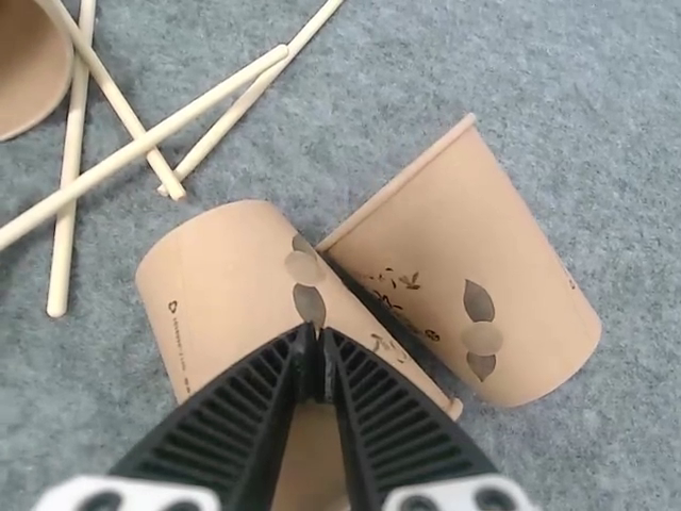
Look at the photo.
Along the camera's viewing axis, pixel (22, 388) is 15.4 centimeters out.
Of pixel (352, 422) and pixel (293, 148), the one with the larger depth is pixel (293, 148).
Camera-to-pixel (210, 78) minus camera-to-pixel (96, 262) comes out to 4.2 centimeters.
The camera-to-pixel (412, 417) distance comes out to 9.4 centimeters.
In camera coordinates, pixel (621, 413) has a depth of 22.0 centimeters.
